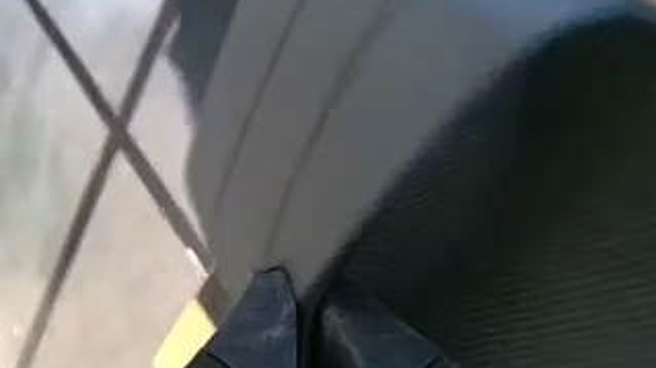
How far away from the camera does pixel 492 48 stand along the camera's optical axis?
0.090 meters

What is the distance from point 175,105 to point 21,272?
1214mm

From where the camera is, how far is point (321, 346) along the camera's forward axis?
0.296ft

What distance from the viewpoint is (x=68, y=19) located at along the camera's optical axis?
7.482 feet

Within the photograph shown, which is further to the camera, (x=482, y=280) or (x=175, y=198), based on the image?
(x=175, y=198)

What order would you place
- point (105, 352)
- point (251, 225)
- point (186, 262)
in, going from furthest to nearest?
point (105, 352), point (186, 262), point (251, 225)

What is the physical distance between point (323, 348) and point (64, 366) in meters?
2.594

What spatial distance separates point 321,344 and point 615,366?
86mm

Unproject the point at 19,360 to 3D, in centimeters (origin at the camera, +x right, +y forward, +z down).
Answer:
(-129.5, 263.8, 74.6)

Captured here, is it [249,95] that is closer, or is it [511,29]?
[511,29]

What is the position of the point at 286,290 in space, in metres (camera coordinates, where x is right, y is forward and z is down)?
(-0.006, 0.096, 0.015)

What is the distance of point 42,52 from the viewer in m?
2.409

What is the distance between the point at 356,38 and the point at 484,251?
0.217 ft

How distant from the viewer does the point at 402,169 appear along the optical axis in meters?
0.092

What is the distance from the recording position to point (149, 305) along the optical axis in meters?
2.033

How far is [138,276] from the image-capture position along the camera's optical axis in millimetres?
2060

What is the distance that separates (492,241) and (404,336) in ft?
0.251

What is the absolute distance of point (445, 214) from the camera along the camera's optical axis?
149 mm

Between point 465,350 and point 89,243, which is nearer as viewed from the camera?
point 465,350

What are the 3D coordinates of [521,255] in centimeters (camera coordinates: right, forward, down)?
(4.2, 15.4, 1.6)

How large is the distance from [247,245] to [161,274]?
1.948 meters

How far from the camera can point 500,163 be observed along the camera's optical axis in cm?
15.1

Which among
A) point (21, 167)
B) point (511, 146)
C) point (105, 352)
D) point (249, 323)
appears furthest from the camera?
point (21, 167)
